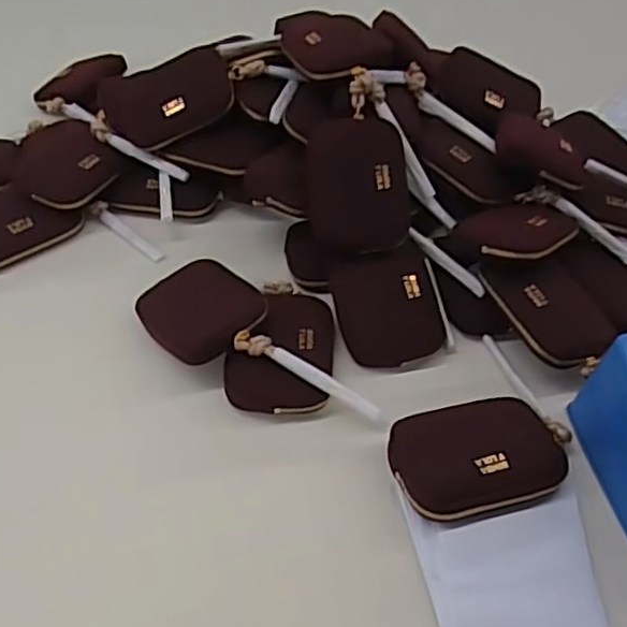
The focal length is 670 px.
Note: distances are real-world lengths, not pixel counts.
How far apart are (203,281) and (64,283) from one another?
0.142m

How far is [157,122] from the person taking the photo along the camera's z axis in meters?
0.668

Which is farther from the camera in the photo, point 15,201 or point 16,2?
point 16,2

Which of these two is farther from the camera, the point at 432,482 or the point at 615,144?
the point at 615,144

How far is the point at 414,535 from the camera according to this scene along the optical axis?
1.475 feet

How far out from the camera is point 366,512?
0.467m

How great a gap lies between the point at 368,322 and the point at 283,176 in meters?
0.154

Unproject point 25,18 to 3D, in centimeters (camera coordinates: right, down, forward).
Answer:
(-49.3, -50.4, 116.0)

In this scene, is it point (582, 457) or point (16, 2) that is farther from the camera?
point (16, 2)

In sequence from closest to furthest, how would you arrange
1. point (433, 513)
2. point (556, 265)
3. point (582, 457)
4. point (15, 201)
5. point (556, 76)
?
point (433, 513)
point (582, 457)
point (556, 265)
point (15, 201)
point (556, 76)

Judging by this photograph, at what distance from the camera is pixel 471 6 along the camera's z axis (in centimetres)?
135.8

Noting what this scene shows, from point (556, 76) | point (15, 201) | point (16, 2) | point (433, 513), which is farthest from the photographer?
point (556, 76)

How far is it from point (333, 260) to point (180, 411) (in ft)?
0.594

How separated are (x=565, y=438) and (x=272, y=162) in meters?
0.342

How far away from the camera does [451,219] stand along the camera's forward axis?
0.617m

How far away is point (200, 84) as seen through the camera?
2.172 ft

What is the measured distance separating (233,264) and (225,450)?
0.688ft

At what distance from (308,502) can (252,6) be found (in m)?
1.070

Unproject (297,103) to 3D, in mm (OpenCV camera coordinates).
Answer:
(-15, -196, 632)

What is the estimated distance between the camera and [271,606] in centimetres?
44.4

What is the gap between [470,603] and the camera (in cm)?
41.9

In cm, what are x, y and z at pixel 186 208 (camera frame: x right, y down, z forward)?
(-12.8, -10.5, 67.9)

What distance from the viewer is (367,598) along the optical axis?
1.443ft
